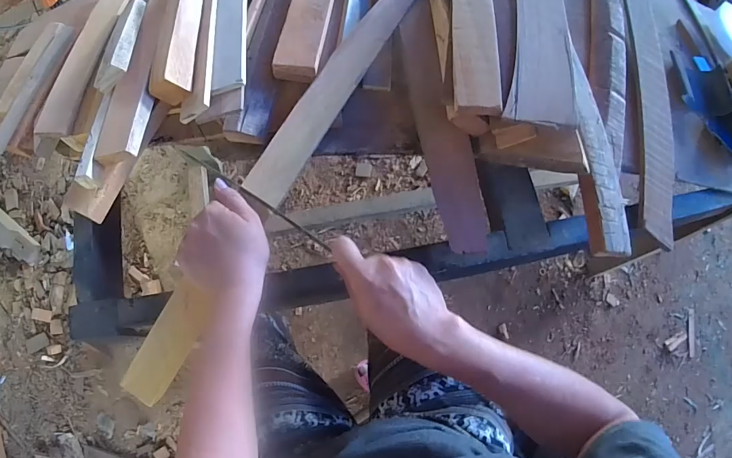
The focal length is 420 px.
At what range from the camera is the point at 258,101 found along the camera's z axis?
1.496 ft

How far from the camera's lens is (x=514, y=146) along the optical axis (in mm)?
416

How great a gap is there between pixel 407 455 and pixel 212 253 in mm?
282

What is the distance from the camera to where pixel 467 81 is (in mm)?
394

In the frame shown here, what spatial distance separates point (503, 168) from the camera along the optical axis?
48.0cm

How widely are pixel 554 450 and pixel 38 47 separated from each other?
34.38 inches

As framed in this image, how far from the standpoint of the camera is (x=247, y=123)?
0.45 metres

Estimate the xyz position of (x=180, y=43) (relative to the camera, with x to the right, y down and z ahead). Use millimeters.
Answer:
(-205, -223, 420)

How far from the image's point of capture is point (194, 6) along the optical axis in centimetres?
45.6

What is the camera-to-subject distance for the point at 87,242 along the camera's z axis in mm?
446

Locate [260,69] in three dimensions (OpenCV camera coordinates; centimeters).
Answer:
(-12.0, -19.3, 46.7)

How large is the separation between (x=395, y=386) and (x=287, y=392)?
155 millimetres

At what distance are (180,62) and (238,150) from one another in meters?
0.13

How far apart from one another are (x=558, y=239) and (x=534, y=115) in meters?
0.17

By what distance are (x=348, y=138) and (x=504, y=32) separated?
0.739 ft

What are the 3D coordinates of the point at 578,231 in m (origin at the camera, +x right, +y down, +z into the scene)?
(0.267, -0.002, 0.472)

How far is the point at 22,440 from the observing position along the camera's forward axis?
925 mm

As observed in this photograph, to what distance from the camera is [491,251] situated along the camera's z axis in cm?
46.2
